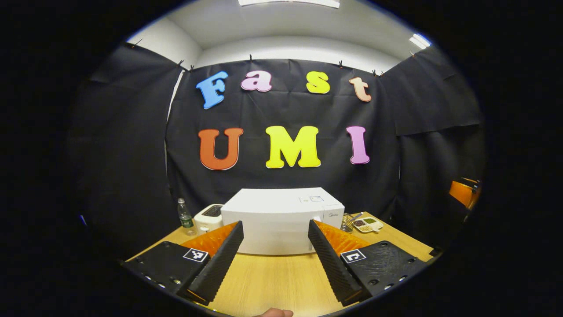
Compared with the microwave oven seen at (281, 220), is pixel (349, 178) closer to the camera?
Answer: no
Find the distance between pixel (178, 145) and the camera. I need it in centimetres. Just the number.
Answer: 74.2
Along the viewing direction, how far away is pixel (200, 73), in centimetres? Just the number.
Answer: 79.4
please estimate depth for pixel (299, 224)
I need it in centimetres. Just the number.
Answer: 37.5
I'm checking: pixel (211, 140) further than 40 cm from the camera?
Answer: yes
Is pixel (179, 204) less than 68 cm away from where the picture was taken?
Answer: yes
